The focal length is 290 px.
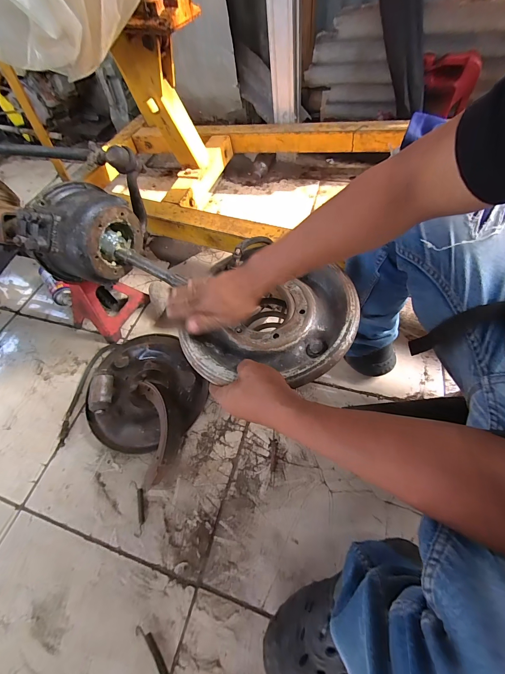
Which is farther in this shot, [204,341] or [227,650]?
[227,650]

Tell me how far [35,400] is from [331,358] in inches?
29.96

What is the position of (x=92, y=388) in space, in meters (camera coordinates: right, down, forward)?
(-0.348, 0.104, 0.671)

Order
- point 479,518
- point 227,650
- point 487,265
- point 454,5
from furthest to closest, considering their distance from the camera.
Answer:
point 454,5 > point 227,650 > point 487,265 > point 479,518

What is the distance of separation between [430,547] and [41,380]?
34.82 inches

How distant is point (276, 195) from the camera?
107.0 centimetres

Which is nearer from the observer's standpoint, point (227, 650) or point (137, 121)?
point (227, 650)

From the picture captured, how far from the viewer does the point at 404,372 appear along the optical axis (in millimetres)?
675

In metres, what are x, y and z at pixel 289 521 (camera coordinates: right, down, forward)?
(0.072, 0.333, 0.578)

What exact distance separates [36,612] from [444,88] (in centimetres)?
170.5

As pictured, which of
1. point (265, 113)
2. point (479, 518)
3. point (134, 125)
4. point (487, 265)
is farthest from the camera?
point (265, 113)

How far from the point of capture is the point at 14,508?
0.656 metres

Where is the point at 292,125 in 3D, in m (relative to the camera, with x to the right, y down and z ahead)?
(0.148, -0.790, 0.996)

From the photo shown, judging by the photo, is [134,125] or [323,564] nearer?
[323,564]

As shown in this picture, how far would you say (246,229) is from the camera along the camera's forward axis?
752 millimetres

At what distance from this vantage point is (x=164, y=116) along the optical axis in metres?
0.773

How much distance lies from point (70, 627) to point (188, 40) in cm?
166.6

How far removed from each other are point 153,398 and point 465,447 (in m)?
0.594

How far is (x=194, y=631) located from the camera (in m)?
0.531

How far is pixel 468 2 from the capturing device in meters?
0.715

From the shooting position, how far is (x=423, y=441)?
26.2 cm

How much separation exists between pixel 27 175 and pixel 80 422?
126.2cm

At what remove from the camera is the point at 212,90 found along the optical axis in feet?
4.042
